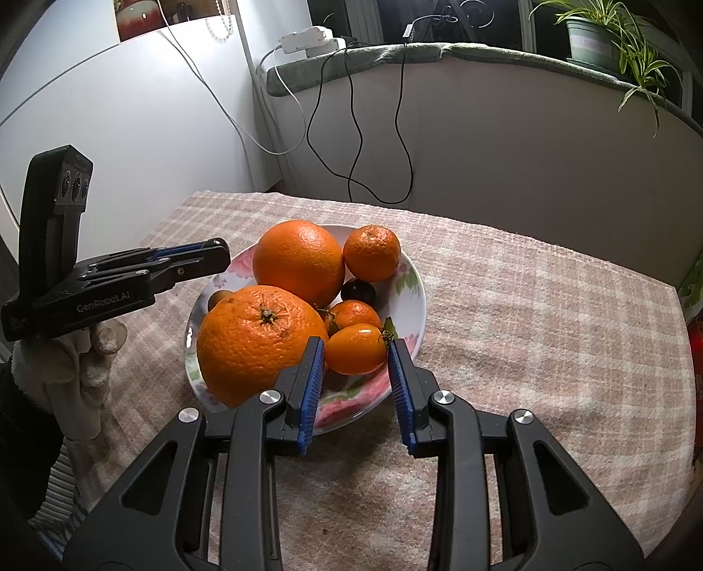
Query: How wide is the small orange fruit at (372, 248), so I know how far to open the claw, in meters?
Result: 0.038 m
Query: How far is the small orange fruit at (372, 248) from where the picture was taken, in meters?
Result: 0.173 m
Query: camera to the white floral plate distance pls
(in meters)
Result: 0.137 m
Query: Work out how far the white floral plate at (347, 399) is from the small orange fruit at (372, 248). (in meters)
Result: 0.094 m
